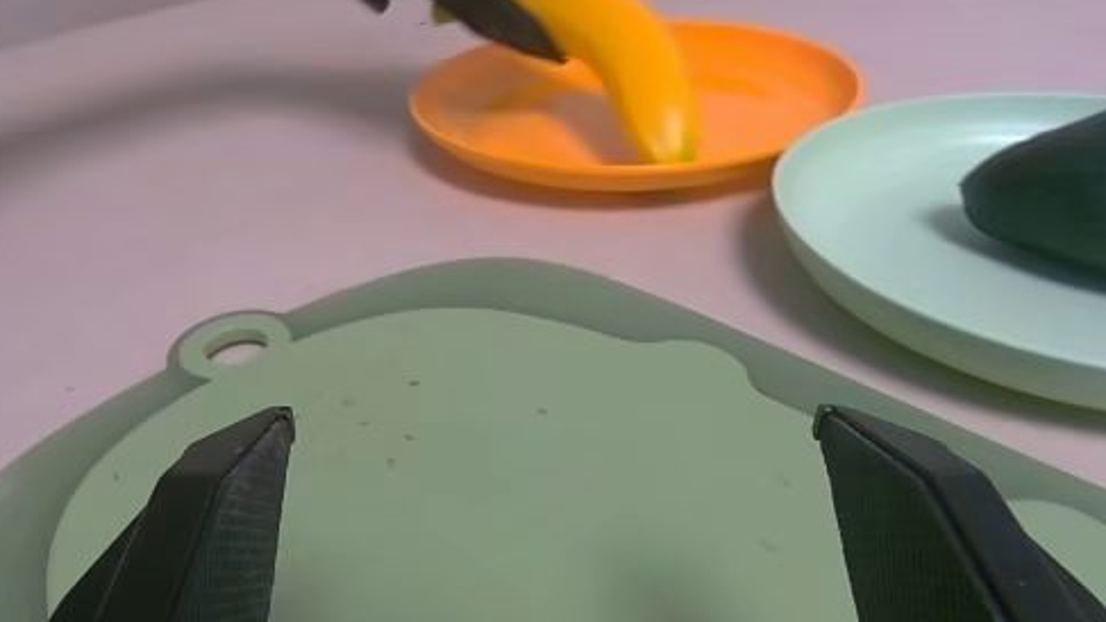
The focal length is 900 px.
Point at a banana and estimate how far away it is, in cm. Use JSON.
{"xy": [607, 28], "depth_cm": 37.4}
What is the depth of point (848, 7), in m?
0.530
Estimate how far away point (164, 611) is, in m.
0.084
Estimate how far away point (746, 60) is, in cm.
44.4
